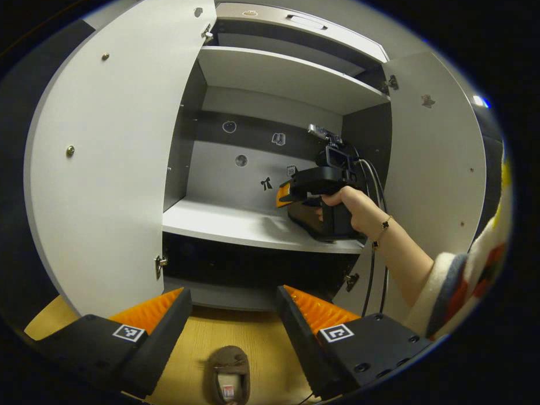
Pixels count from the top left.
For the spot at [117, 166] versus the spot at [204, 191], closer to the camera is the spot at [117, 166].
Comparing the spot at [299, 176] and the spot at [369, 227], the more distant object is the spot at [299, 176].
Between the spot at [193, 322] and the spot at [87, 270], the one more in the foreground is the spot at [87, 270].
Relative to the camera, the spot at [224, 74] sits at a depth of 41.6cm.
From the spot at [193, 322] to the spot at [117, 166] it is 48.4cm.
